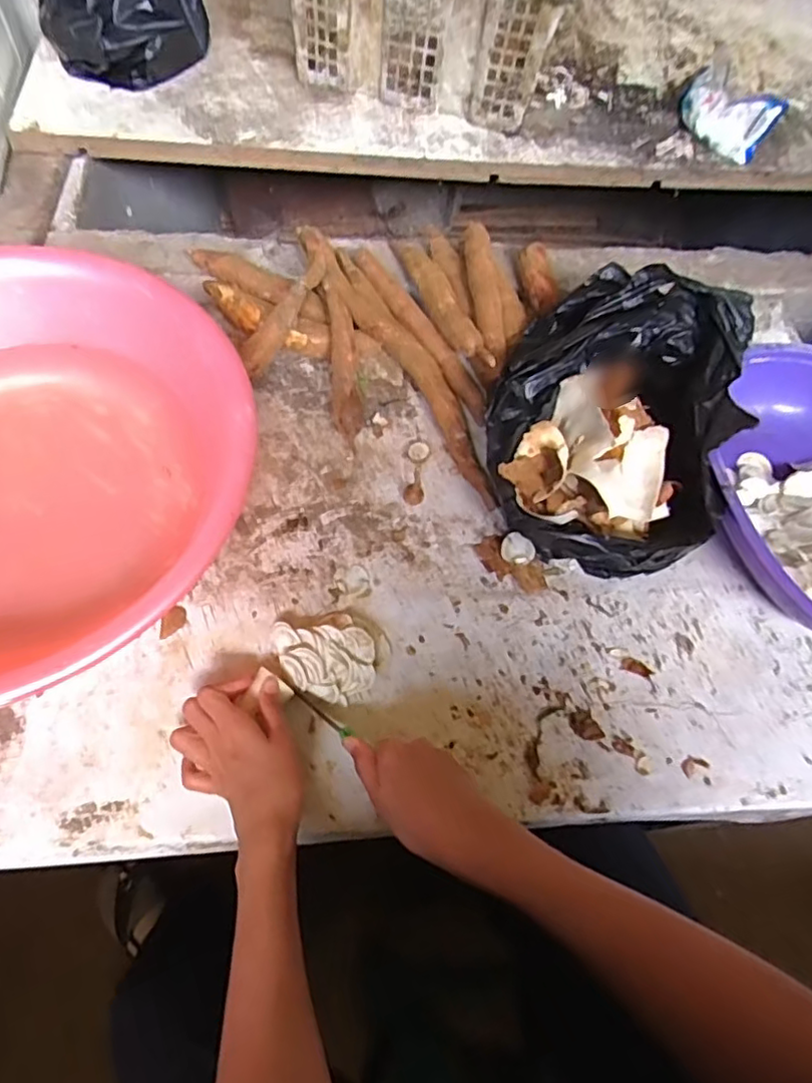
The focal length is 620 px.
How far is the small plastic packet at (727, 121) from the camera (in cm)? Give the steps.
Endpoints: (688, 85), (766, 137)
Physical span ≈ 12.0 cm
Span in pixels = √((766 − 688)² + (137 − 85)²) = 94 px
Distance from the camera = focal length × physical span ÷ span in pixels = 620 × 12.0 ÷ 94 = 79.1 cm
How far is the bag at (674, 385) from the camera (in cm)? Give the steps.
Endpoints: (615, 262), (615, 578)
Physical span ≈ 29.0 cm
Span in pixels = 578 − 262 = 316 px
Distance from the camera = focal length × physical span ÷ span in pixels = 620 × 29.0 ÷ 316 = 56.9 cm
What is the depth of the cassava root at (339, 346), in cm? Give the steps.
Endpoints: (310, 226), (355, 437)
Physical span ≈ 22.6 cm
Span in pixels = √((355 − 310)² + (437 − 226)²) = 216 px
Distance from the camera = focal length × physical span ÷ span in pixels = 620 × 22.6 ÷ 216 = 64.9 cm
